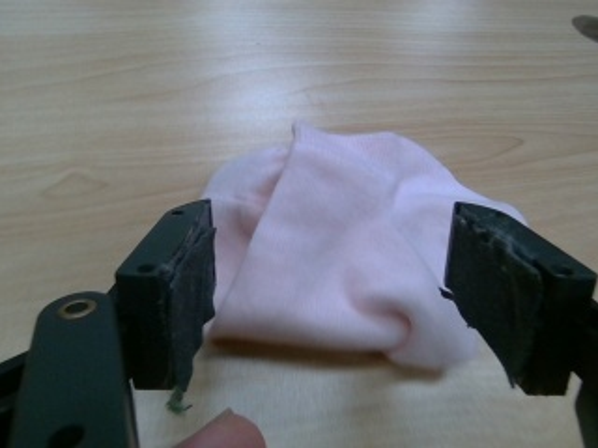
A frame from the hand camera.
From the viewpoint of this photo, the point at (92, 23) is 8 inches away.
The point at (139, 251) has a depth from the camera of 3 inches.
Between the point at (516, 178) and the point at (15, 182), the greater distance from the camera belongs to the point at (516, 178).
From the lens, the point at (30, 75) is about 7 inches away.
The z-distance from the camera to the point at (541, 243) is 3 inches.
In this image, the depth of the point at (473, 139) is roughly 8 inches.
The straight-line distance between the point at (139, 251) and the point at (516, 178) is 7 inches.
